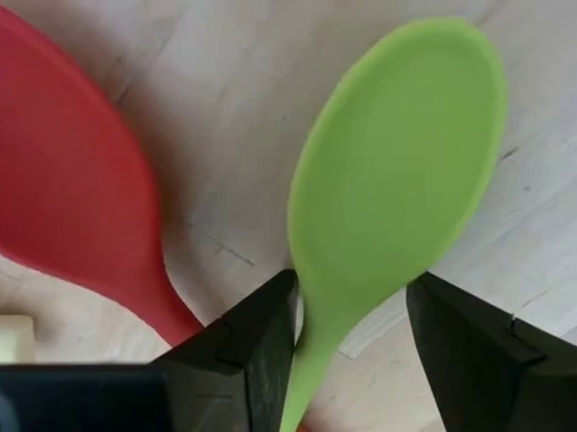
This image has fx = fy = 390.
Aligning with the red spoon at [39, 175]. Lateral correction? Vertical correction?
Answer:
left: 0.069 metres, then up: 0.036 metres
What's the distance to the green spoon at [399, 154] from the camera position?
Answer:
about 0.082 metres
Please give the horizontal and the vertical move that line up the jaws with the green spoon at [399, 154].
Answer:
right: 0.008 metres, then up: 0.040 metres
